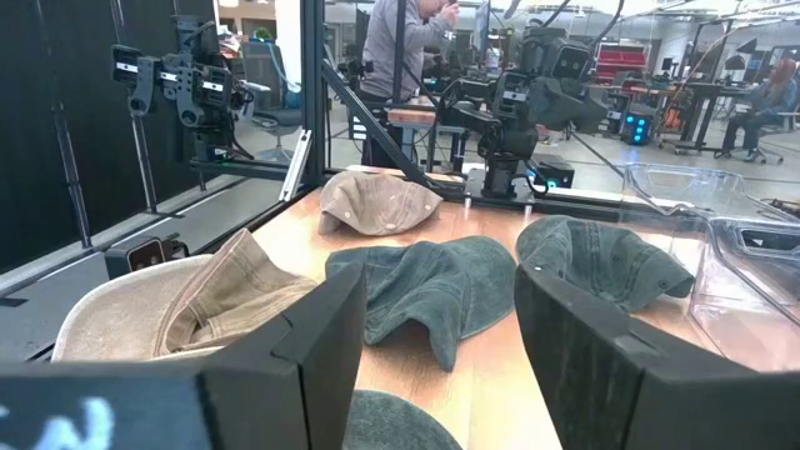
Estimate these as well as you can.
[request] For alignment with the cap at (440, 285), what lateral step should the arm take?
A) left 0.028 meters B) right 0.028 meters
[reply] B
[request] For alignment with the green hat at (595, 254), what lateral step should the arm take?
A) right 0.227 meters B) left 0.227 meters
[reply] A
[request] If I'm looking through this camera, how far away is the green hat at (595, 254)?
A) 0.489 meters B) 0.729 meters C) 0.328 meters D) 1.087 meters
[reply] A
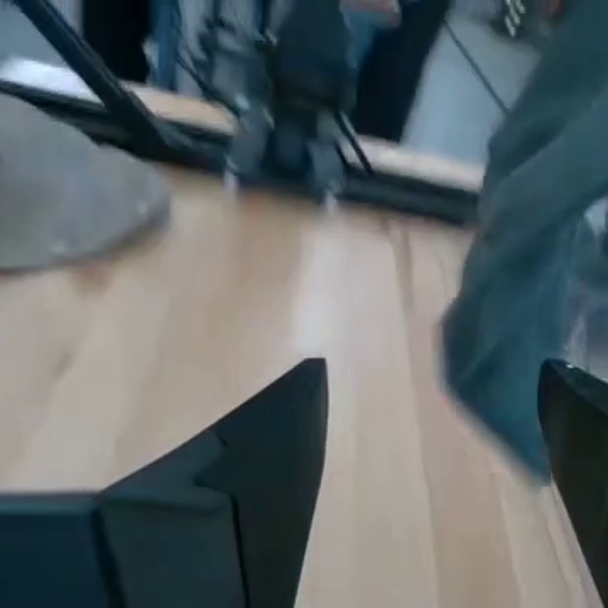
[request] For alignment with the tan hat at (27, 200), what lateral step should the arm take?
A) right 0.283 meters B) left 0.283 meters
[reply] B
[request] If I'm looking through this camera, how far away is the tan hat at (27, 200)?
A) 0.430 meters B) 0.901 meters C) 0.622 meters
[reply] A
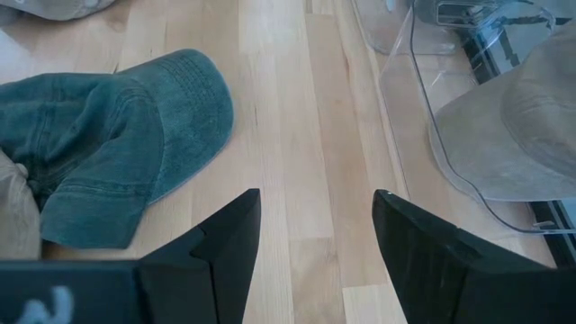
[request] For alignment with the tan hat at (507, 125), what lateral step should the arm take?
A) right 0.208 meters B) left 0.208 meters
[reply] A
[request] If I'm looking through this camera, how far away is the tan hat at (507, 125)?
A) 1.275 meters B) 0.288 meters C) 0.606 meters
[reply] B
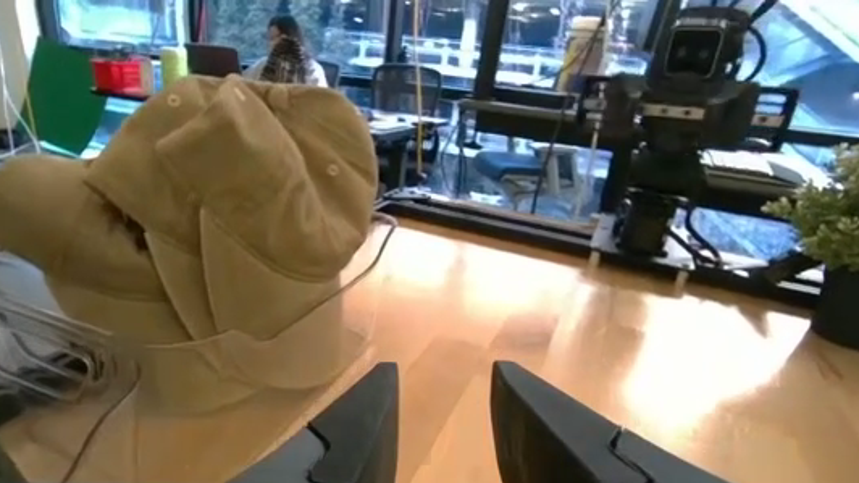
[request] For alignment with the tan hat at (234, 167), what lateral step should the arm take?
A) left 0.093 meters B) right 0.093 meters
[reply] A
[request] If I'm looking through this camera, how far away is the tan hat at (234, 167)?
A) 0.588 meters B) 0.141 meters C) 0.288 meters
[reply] C
